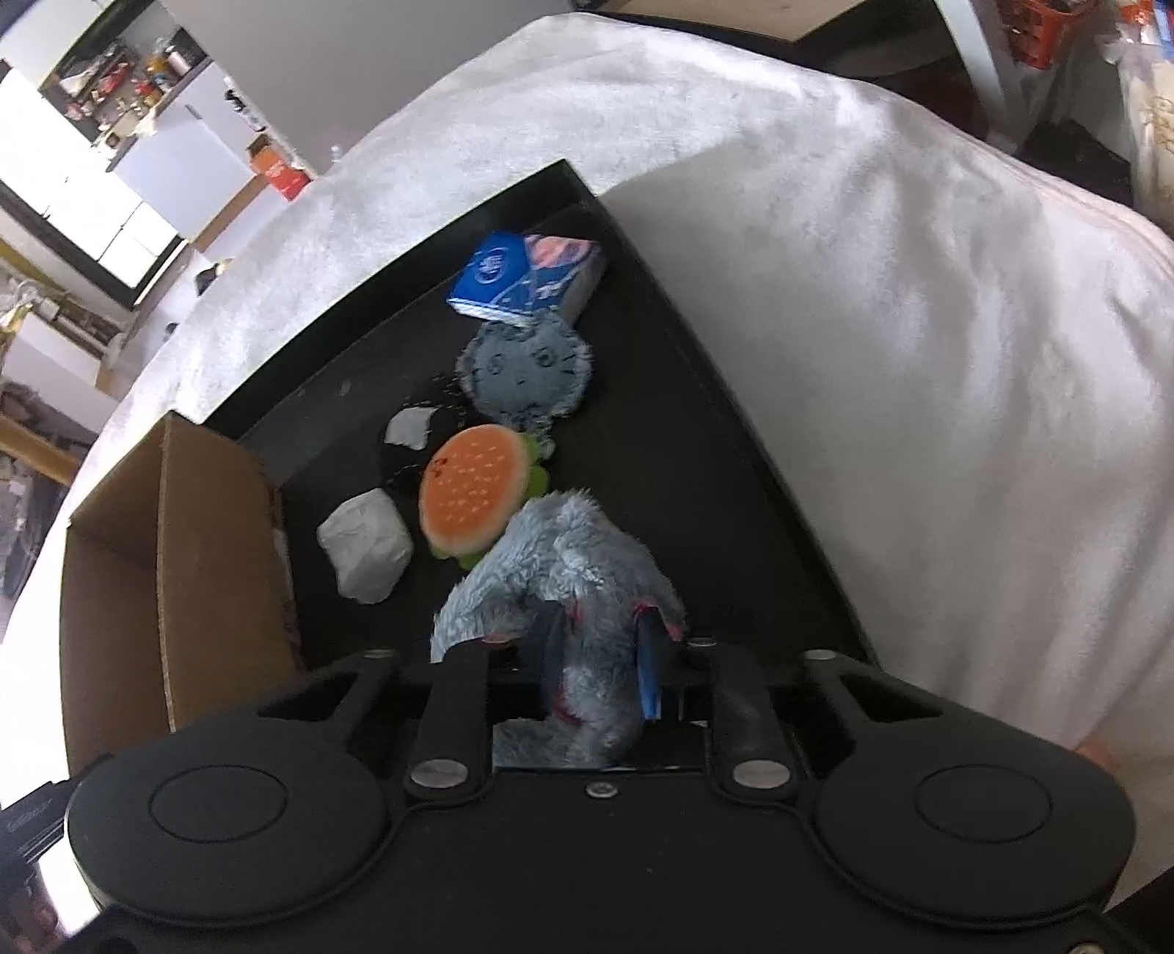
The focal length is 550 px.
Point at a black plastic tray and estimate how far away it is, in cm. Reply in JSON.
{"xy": [658, 439], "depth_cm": 20.8}
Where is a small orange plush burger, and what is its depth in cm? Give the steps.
Position in the image: (483, 475)
Edge pixels: (426, 538), (525, 436)
Size in the image = sqrt((525 - 426)^2 + (538 - 436)^2) = 142 px
True size ≈ 5.5 cm
Depth = focal length * true size / size in the image = 550 * 5.5 / 142 = 21.3 cm
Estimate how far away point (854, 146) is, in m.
0.218
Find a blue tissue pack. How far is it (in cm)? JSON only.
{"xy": [515, 279], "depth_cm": 24.1}
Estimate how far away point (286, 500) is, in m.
0.276
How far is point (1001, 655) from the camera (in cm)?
13.7
